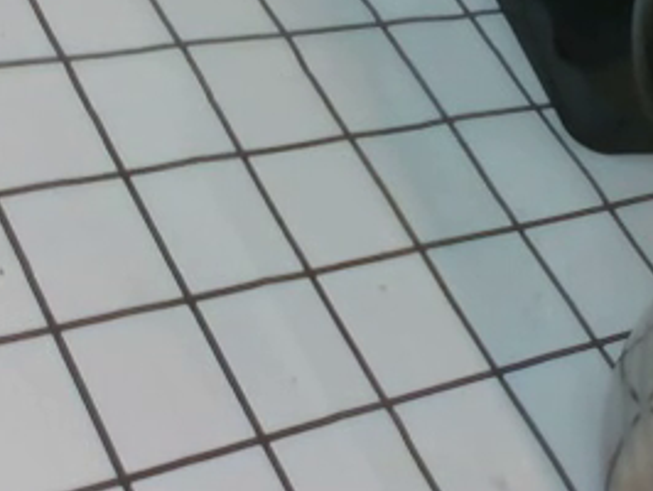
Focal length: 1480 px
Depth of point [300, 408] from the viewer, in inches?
16.9

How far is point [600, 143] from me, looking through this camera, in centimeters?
53.3

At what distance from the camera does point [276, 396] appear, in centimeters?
42.8

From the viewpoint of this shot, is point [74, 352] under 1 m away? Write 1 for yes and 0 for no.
1

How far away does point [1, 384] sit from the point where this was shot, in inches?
16.0

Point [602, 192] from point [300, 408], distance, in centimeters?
15.7

